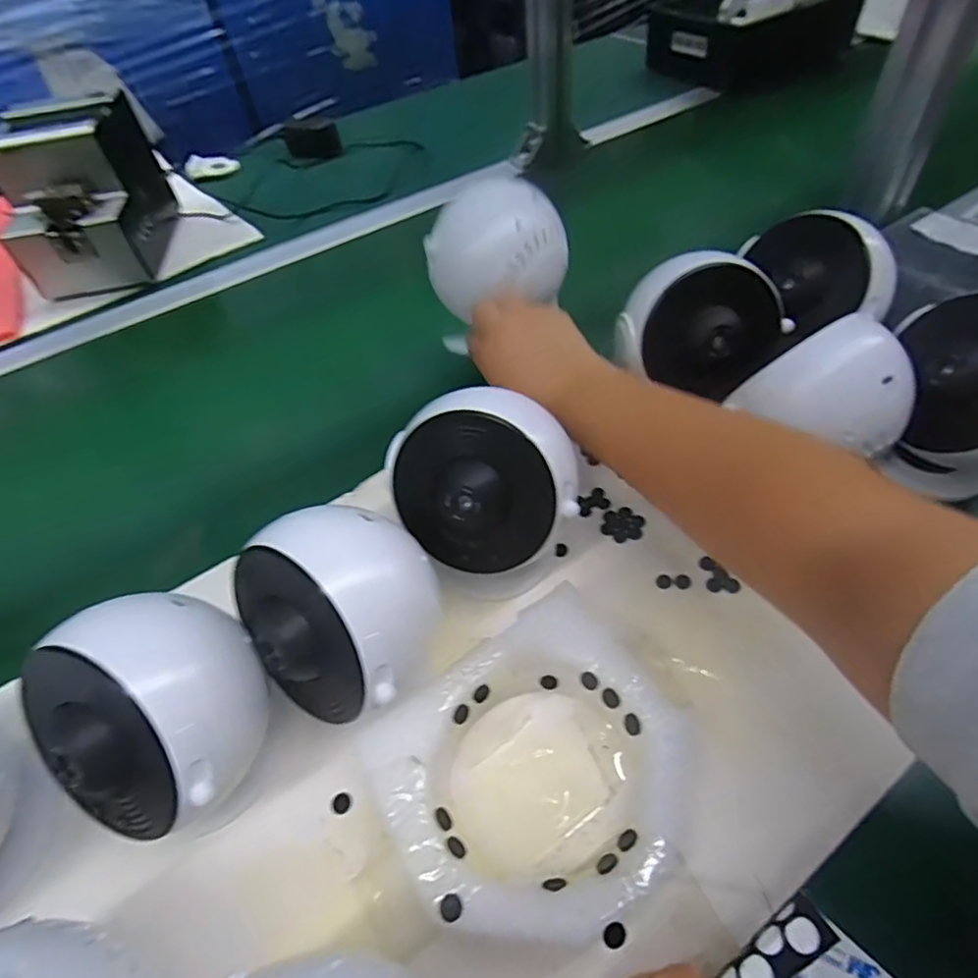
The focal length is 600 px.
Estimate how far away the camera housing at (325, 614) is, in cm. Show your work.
Endpoints: (334, 504), (334, 724)
Real size ≈ 10.9 cm
Apparent size = 724 − 504 = 220 px
Distance = focal length × real size / apparent size = 600 × 10.9 / 220 = 29.7 cm
